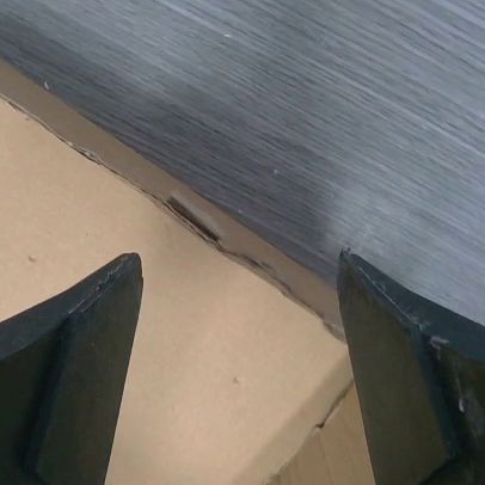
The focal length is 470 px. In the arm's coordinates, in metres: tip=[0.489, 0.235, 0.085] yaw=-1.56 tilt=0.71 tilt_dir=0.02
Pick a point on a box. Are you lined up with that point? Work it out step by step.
Box: at (2, 197)
Going straight down, the gripper lands at: (238, 224)
Offset right in the image: about -0.106 m
Offset up in the image: about 0.011 m
Image right, in the arm's axes = (cos(yaw), sin(yaw)) = (cos(-1.56), sin(-1.56)) = (0.011, -1.000)
Image up, in the arm's axes = (-sin(yaw), cos(yaw)) = (1.000, 0.011)
Move = offset right * image right + offset up * image up = -0.106 * (0.011, -1.000) + 0.011 * (1.000, 0.011) = (0.010, 0.106) m
Goal = tip + move = (0.489, 0.235) + (0.010, 0.106) = (0.499, 0.341) m
Distance to move = sqrt(0.010^2 + 0.106^2) = 0.106 m
Lined up (within 0.02 m)? 0.106 >= 0.02, so no
